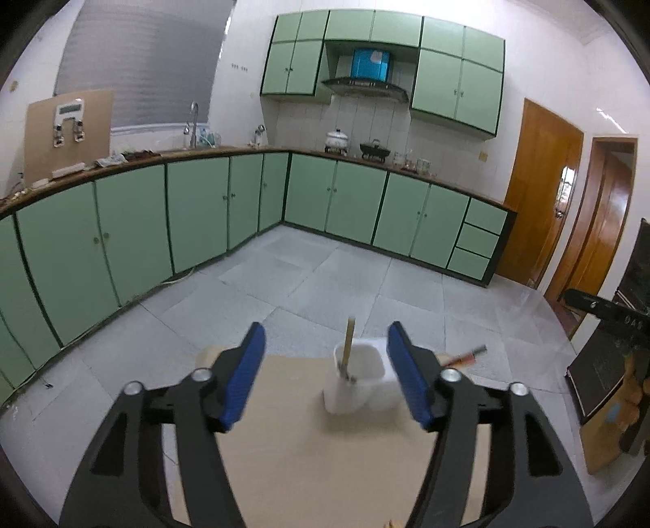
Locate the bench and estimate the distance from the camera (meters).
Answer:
[284,467], 0.272 meters

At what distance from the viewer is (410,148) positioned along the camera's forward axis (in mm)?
2256

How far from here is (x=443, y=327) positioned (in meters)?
1.441

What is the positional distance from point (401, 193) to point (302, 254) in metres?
0.977

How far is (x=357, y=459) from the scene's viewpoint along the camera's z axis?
0.298 m

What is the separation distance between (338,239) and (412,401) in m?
2.328

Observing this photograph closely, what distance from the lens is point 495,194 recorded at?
2.097 metres

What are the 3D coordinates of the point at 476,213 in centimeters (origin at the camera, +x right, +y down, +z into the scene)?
(126.2, -45.1, 179.4)

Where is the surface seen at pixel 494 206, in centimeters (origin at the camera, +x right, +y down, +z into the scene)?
(141.1, -50.2, 171.0)

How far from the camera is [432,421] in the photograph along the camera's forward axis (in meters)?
0.068

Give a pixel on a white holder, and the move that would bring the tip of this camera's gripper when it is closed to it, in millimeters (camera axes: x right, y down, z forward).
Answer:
(360, 383), offset (45, 120, 175)

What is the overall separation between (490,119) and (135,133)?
272.6 cm

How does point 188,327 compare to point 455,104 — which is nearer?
point 188,327

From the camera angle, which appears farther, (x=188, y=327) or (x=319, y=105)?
(x=319, y=105)

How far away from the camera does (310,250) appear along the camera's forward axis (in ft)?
6.945

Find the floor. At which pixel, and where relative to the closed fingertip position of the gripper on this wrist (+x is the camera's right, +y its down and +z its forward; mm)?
(345, 284), offset (131, 90, 1586)

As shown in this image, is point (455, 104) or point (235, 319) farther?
point (455, 104)

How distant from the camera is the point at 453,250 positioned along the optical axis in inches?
79.18

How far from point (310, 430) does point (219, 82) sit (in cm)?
244.8

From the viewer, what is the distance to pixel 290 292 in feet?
5.054
